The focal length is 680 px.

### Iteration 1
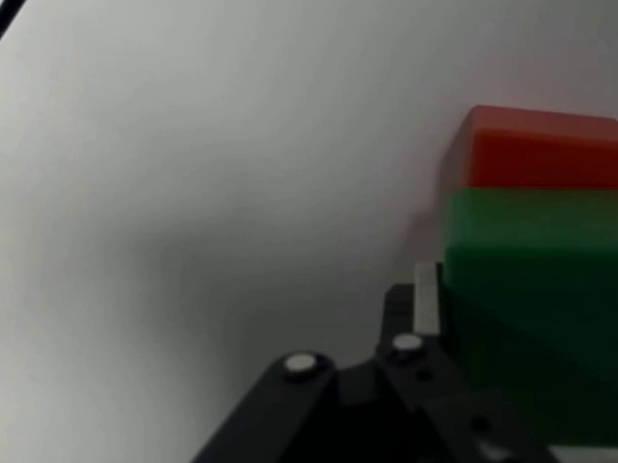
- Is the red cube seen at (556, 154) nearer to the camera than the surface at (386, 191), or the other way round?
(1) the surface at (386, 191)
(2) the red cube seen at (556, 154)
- 2

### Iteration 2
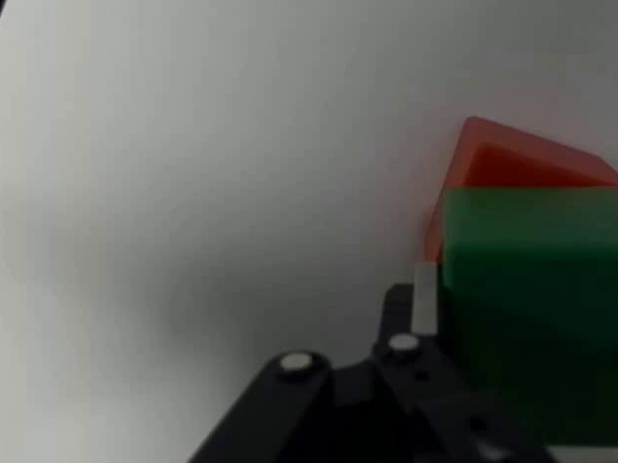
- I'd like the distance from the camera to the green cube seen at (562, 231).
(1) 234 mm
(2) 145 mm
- 2
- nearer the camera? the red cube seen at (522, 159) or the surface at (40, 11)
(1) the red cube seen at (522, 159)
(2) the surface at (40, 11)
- 1
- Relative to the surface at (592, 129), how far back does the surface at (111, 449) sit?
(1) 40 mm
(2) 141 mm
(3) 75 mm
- 3
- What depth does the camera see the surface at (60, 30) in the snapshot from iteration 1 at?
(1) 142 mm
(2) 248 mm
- 2

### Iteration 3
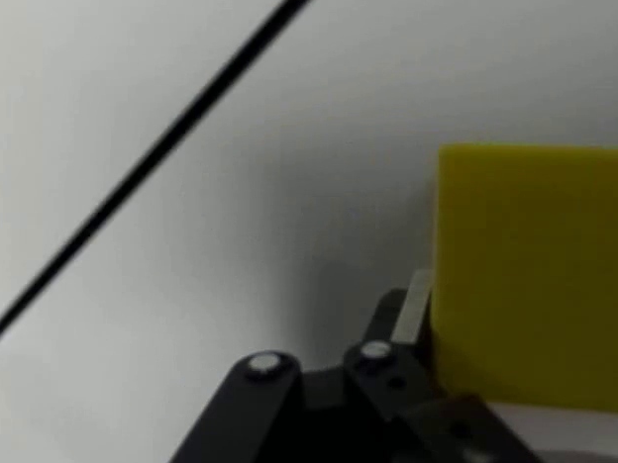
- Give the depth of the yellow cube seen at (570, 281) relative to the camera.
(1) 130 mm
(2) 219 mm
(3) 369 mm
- 1
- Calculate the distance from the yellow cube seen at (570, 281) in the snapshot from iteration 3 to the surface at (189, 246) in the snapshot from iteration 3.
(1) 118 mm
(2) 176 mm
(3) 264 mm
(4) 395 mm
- 2
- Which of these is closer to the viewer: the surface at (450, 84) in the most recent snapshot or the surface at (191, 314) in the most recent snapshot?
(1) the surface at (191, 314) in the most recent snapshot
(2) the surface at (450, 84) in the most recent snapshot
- 2

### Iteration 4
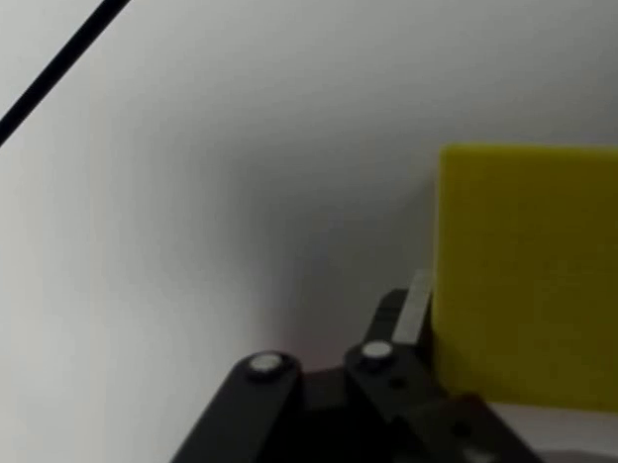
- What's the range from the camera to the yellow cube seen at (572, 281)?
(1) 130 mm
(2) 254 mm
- 1
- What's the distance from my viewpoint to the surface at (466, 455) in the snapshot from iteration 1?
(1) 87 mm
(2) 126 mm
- 1
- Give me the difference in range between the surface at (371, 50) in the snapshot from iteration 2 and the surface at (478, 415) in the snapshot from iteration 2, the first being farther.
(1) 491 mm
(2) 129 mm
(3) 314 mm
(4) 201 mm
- 2
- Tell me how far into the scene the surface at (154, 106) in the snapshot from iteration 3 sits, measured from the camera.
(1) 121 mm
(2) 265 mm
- 2
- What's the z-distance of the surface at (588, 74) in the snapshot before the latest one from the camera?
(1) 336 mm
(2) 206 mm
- 2
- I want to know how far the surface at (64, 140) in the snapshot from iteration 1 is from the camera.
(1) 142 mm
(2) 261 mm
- 2
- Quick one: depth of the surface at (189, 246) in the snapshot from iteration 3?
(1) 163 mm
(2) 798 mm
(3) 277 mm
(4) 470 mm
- 3
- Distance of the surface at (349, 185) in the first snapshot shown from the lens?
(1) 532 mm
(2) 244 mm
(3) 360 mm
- 2
